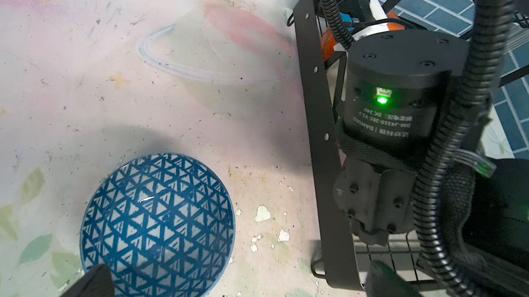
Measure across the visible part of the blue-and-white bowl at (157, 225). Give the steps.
True span ≈ 11.6 cm
Edge pixels: (113, 173), (205, 295)
Span in the image = sqrt((205 - 113)^2 + (295 - 173)^2) = 153 px
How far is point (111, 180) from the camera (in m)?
0.216
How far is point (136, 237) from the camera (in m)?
0.238
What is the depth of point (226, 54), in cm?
38.7
